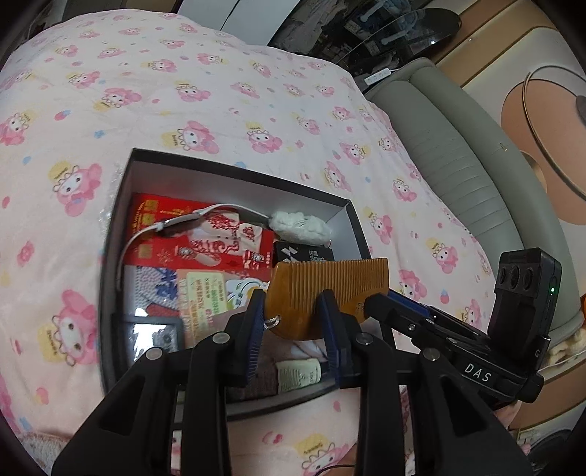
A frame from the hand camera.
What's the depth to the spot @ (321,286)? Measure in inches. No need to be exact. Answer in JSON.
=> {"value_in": 5}
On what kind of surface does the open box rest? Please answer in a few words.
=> On a pink-patterned white fabric.
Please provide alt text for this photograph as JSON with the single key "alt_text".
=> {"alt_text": "A black robotic gripper above an open box of assorted items on a fabric printed with pink cartoon characters."}
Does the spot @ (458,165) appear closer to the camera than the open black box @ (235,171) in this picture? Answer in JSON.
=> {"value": false}
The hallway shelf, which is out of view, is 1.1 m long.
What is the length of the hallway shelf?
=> The hallway shelf is 1.1 m long.
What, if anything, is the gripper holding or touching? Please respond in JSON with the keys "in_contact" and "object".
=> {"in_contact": true, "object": "brown ribbed item"}
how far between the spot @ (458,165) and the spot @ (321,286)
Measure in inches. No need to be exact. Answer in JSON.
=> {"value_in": 36}
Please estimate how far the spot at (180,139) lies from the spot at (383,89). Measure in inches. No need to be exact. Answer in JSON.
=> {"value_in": 47}
